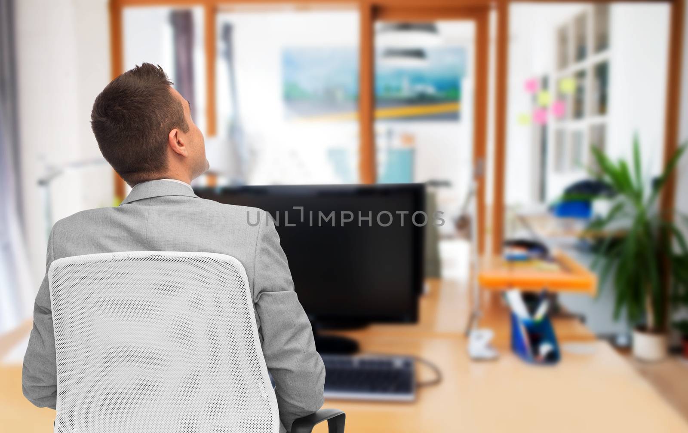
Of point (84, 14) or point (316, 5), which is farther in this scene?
point (316, 5)

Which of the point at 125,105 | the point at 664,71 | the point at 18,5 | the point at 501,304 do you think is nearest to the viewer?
the point at 125,105

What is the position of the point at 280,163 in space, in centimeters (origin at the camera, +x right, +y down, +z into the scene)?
(-37, -31, 305)

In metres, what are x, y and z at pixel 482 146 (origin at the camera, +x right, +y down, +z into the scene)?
(0.79, -0.40, 2.98)

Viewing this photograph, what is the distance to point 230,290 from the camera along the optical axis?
628mm

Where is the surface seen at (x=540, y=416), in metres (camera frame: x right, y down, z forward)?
(0.39, 0.39, 1.03)

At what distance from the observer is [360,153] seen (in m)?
3.05

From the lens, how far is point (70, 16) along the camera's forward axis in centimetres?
183

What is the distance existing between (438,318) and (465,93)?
1.63 m

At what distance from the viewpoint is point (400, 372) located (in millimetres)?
1177

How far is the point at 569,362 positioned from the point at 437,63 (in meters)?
1.99

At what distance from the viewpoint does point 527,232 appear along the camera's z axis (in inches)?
102

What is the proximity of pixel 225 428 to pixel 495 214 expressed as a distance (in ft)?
8.50

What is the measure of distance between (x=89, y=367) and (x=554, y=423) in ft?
2.71

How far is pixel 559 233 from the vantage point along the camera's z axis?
3033 millimetres

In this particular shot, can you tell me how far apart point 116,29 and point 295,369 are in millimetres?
2652

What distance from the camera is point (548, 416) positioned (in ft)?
3.38

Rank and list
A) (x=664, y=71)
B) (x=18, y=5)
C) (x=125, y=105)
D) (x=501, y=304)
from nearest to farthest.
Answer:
(x=125, y=105), (x=501, y=304), (x=18, y=5), (x=664, y=71)

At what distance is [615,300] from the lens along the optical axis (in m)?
3.06

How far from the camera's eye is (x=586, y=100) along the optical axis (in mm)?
3045

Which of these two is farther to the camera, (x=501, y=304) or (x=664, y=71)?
(x=664, y=71)

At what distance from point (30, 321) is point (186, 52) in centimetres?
214
